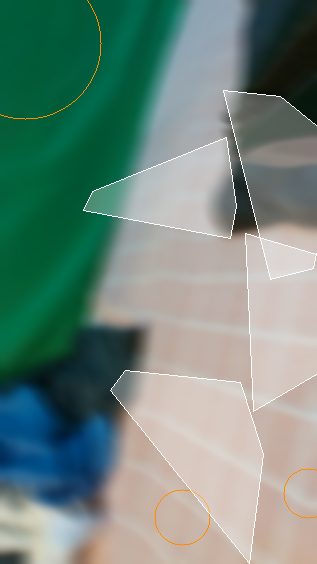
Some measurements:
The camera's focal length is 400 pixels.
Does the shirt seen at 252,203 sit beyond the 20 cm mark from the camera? yes
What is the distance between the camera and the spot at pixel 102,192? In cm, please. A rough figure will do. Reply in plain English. Depth: 67 cm.
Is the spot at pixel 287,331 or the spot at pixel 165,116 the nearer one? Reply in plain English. The spot at pixel 287,331 is nearer the lens.
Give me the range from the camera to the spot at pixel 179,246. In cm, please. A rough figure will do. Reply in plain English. Looks like 46 cm.
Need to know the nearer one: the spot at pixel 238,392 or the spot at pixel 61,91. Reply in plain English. I'd say the spot at pixel 238,392.
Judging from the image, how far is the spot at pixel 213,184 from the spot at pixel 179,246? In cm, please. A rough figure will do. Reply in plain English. It's about 8 cm.
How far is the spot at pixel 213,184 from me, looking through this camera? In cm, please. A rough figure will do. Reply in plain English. Roughly 45 cm.
